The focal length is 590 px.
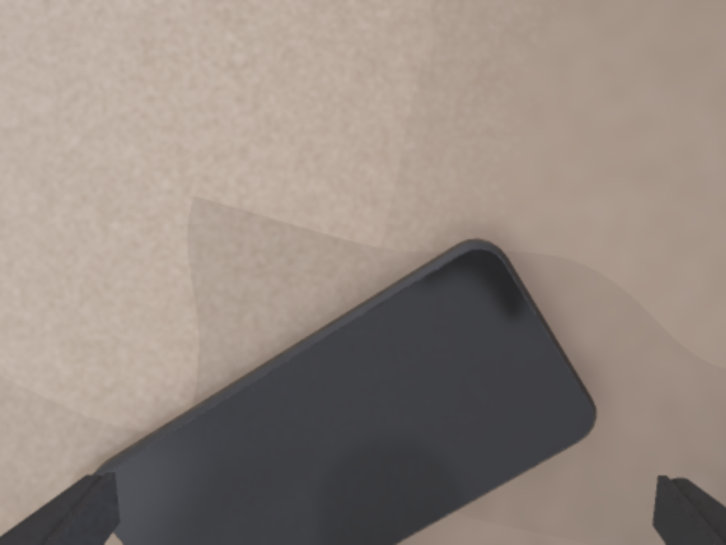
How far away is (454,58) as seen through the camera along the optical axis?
0.533 feet

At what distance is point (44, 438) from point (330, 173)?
0.125 metres

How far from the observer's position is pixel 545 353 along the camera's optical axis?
0.172 m

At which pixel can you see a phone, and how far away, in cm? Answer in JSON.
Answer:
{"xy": [366, 420], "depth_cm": 17.8}

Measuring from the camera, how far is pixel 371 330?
172 millimetres

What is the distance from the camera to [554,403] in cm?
17.5

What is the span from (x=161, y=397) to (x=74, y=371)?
2.7 cm

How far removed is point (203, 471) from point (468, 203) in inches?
4.52

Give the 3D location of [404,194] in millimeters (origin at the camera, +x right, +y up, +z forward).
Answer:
(12, 23, 171)

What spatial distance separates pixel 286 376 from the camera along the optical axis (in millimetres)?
176

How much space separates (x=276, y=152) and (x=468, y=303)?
70 mm

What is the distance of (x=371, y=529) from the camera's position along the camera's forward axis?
0.612 ft

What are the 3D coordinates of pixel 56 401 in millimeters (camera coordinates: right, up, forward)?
(-96, -41, 189)

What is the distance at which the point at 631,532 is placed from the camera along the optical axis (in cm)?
19.4

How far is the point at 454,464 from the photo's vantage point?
0.181 meters
